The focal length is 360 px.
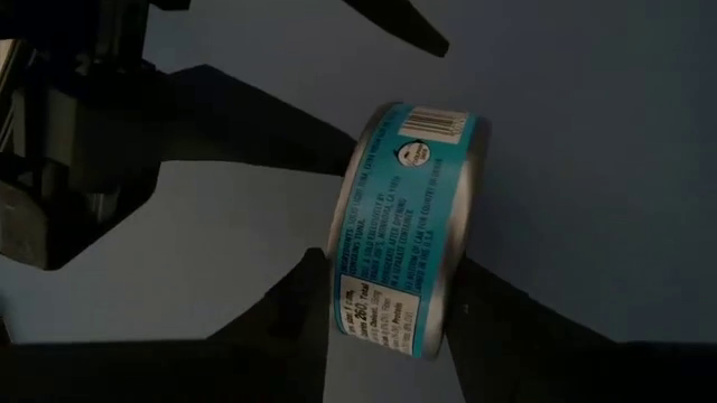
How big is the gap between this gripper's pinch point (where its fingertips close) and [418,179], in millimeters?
33

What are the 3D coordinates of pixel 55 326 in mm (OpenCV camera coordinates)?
(-270, 108, 318)

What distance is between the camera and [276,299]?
0.237 feet

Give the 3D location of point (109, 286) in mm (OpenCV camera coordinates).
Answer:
(-198, 64, 283)

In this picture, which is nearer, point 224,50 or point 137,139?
point 137,139

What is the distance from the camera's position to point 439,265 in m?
0.086

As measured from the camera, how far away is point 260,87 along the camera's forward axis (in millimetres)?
222

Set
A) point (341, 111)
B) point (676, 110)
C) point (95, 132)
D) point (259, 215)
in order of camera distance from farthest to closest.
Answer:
point (259, 215) → point (341, 111) → point (676, 110) → point (95, 132)

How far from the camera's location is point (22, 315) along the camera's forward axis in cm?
34.5

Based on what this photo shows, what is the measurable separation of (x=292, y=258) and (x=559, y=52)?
0.161 meters

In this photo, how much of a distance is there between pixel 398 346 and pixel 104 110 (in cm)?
9.4

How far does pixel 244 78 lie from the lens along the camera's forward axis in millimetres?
228

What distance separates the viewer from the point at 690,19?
0.129 meters

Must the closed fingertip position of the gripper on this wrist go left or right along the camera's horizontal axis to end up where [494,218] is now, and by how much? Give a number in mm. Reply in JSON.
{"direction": "right", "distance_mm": 48}

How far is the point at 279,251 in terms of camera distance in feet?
0.682

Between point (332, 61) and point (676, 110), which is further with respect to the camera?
point (332, 61)

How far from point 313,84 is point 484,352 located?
0.170 metres

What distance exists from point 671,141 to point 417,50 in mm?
110

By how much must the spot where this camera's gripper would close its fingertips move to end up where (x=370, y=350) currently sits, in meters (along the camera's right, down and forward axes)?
(-0.005, 0.053, 0.070)

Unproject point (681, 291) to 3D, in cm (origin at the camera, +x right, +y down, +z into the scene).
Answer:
(11.3, 3.1, 12.6)

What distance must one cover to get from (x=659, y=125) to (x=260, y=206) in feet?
0.629

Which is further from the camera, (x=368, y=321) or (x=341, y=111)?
(x=341, y=111)

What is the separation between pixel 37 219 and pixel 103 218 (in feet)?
0.089

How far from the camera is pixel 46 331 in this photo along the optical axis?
0.324 m

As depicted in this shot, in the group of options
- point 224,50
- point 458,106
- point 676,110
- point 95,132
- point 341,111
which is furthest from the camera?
point 224,50

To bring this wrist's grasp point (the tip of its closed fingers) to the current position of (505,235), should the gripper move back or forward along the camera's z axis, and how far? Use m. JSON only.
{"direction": "forward", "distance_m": 0.044}

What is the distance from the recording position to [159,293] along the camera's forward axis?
254 millimetres
